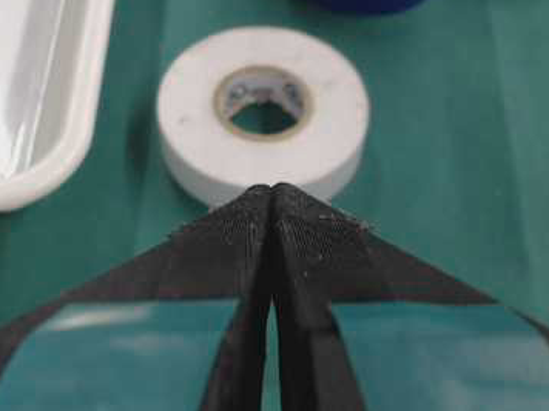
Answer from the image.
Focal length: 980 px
The additional distance from the camera to the surface at (85, 165), beyond the surface at (412, 274), is 25 centimeters.
The camera sees the white roll at (258, 165) at a depth of 33 centimeters.
The scene depth at the surface at (173, 11) is 40 centimeters.
From the lens, the surface at (191, 137) is about 34 centimeters away.
From where the picture was taken, the surface at (176, 180) is about 35 centimeters away.
